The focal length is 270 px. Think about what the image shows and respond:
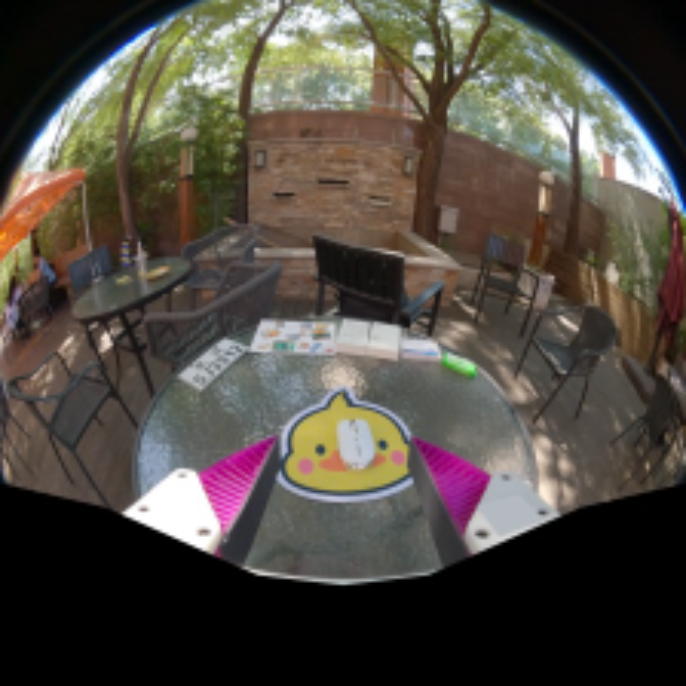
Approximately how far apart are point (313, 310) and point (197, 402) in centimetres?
188.8

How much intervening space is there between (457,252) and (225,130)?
164.15 inches

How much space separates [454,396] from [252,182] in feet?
13.562

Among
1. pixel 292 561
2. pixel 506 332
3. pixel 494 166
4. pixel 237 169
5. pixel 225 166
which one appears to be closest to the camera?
pixel 292 561

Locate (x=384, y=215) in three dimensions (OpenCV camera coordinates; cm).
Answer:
(63.6, -196.3, 381.5)

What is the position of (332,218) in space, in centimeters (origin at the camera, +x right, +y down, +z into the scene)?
(-17.1, -188.4, 380.2)

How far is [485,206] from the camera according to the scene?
381.0 centimetres

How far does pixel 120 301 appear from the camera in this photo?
0.835 m

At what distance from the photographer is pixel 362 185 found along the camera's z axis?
3533 mm

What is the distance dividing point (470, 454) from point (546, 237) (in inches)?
228.86

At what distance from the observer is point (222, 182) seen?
9.437 ft

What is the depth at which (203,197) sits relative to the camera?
2.850 meters

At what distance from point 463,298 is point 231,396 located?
302.6 centimetres

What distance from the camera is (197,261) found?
2.106 metres

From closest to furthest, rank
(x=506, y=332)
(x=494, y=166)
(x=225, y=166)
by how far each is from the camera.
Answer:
(x=506, y=332), (x=225, y=166), (x=494, y=166)

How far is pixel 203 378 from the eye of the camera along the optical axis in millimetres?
520

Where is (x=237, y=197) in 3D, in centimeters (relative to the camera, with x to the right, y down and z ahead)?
(-153.6, -209.4, 325.0)

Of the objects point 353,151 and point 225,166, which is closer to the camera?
point 225,166

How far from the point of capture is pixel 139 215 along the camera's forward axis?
3043 millimetres

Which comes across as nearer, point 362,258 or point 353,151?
point 362,258

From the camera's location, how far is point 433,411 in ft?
1.626

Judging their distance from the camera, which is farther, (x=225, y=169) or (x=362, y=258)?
(x=225, y=169)

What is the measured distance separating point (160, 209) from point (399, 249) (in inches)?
155.41
